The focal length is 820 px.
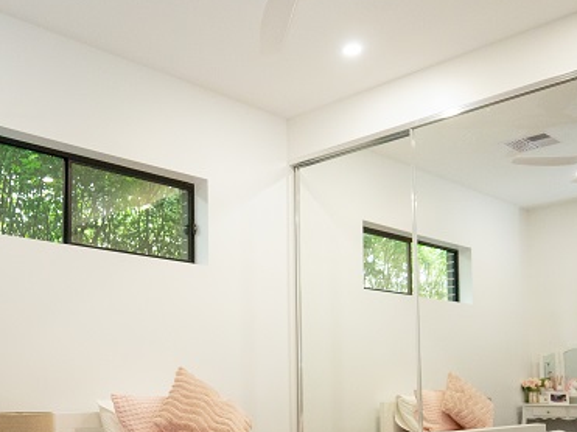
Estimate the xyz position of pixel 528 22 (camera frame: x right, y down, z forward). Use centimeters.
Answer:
(124, -101, 446)

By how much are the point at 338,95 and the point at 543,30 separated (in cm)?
139

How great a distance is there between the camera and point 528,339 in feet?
14.5

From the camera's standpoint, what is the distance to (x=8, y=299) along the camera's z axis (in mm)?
3929

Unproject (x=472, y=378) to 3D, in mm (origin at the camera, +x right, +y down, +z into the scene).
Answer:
(996, 895, 4623)

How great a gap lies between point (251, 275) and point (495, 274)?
156cm

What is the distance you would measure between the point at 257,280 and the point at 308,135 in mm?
1075

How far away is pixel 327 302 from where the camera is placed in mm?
5363

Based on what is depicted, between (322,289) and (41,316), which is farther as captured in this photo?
(322,289)

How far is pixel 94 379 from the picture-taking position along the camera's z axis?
168 inches

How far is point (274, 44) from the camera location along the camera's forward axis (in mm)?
3459

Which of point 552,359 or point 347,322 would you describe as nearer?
point 552,359

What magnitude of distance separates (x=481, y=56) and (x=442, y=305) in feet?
4.65

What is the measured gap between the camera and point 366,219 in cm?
519

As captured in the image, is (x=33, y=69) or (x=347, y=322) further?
(x=347, y=322)

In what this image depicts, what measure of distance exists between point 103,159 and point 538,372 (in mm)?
2633

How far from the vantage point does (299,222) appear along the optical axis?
223 inches

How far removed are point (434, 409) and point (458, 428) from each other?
16 centimetres

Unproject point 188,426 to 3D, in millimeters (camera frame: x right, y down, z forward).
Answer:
(-483, 1017, 3907)

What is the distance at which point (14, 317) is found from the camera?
12.9ft

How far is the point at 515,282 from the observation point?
451 centimetres
